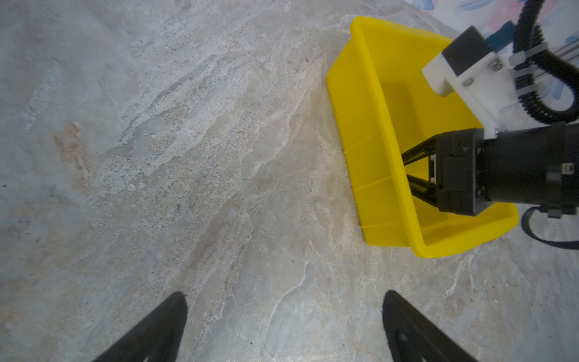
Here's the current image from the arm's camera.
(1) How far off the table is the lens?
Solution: ~20.2 cm.
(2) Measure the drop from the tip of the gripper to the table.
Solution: ~10.4 cm.
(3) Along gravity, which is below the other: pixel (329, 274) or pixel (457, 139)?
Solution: Pixel (329, 274).
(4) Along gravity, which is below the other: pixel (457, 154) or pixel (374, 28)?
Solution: Pixel (374, 28).
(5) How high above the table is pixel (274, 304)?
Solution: ~0.0 cm.
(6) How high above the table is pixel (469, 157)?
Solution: ~10.5 cm.
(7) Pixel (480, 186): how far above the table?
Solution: ~10.1 cm.
